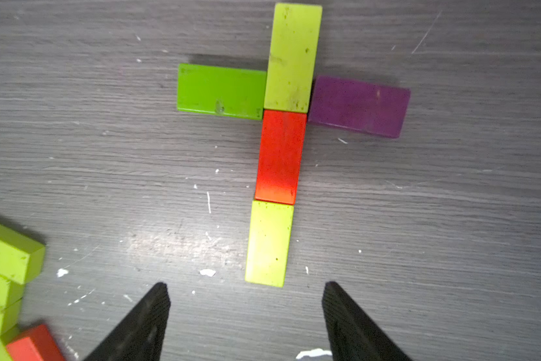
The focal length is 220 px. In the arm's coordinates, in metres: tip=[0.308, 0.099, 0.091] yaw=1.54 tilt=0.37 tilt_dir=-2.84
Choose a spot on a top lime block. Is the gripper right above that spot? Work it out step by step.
Top lime block: at (296, 18)
Going straight down, the gripper lands at: (263, 233)
Gap right in the image ≈ 0.020 m
Gap up in the image ≈ 0.132 m
Image right, in the arm's axes = (cos(yaw), sin(yaw)) = (cos(1.54), sin(1.54)) = (0.031, 1.000)
Image up, in the arm's axes = (-sin(yaw), cos(yaw)) = (-1.000, 0.031)
Move = gap right × image right + gap up × image up = 0.020 × (0.031, 1.000) + 0.132 × (-1.000, 0.031) = (-0.131, 0.024) m
New position = tip + move = (0.308, 0.099) + (-0.131, 0.024) = (0.177, 0.123) m
Distance to move = √((-0.131)² + 0.024²) = 0.133 m
Lined up (within 0.02 m)? 0.133 ≥ 0.02, so no
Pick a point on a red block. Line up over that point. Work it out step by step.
Red block: at (283, 124)
Going straight down, the gripper lands at: (263, 233)
Gap right in the image ≈ 0.013 m
Gap up in the image ≈ 0.070 m
Image right, in the arm's axes = (cos(yaw), sin(yaw)) = (cos(1.54), sin(1.54)) = (0.031, 1.000)
Image up, in the arm's axes = (-sin(yaw), cos(yaw)) = (-1.000, 0.031)
Move = gap right × image right + gap up × image up = 0.013 × (0.031, 1.000) + 0.070 × (-1.000, 0.031) = (-0.070, 0.015) m
New position = tip + move = (0.308, 0.099) + (-0.070, 0.015) = (0.238, 0.114) m
Distance to move = √((-0.070)² + 0.015²) = 0.072 m
Lined up before moving (within 0.02 m)? 0.072 ≥ 0.02, so no
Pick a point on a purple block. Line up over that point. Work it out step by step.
Purple block: at (355, 106)
Going straight down, the gripper lands at: (263, 233)
Gap right in the image ≈ 0.059 m
Gap up in the image ≈ 0.082 m
Image right, in the arm's axes = (cos(yaw), sin(yaw)) = (cos(1.54), sin(1.54)) = (0.031, 1.000)
Image up, in the arm's axes = (-sin(yaw), cos(yaw)) = (-1.000, 0.031)
Move = gap right × image right + gap up × image up = 0.059 × (0.031, 1.000) + 0.082 × (-1.000, 0.031) = (-0.080, 0.062) m
New position = tip + move = (0.308, 0.099) + (-0.080, 0.062) = (0.228, 0.161) m
Distance to move = √((-0.080)² + 0.062²) = 0.101 m
Lined up before moving (within 0.02 m)? 0.101 ≥ 0.02, so no
